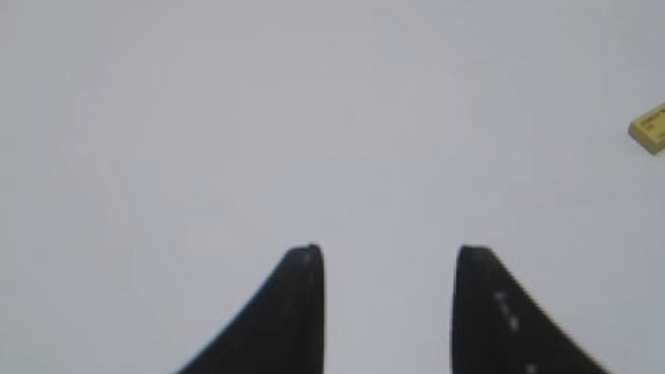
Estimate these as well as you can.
Looking down the gripper's axis, the fingertips are behind the eraser seen at (664, 125) by 0.297m.
To line the gripper up with the eraser seen at (664, 125), it needs to move 0.172m to the right.
